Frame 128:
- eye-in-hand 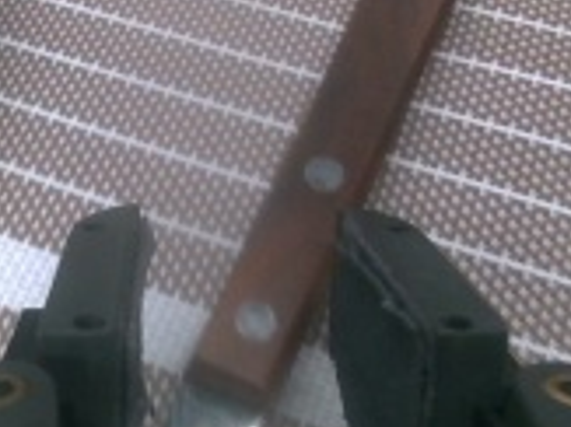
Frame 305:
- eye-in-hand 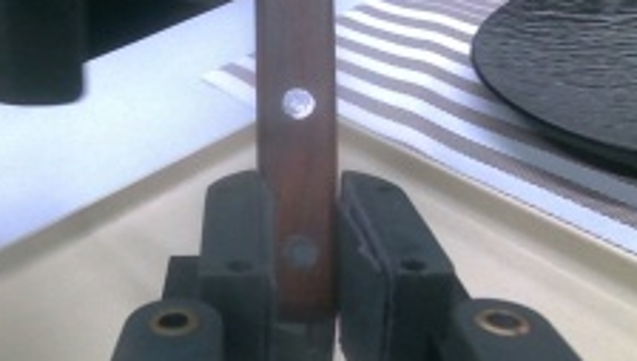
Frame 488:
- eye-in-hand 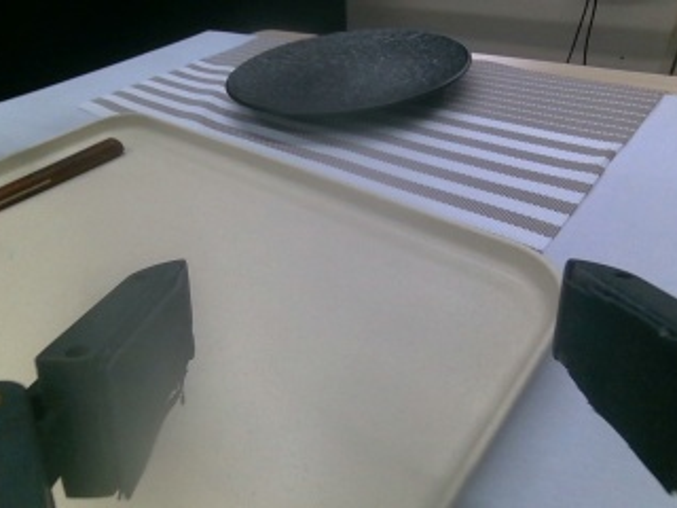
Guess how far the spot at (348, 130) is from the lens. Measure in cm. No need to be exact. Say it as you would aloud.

thirty-four centimetres

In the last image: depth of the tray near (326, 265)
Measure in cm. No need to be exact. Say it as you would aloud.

twenty-two centimetres

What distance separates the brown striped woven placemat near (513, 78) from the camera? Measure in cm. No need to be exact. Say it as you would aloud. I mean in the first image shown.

fourteen centimetres

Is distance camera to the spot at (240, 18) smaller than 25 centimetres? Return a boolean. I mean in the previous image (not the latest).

false

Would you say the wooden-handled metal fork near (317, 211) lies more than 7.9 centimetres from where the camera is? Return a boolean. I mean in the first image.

true

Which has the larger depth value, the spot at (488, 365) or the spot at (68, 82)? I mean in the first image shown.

the spot at (68, 82)

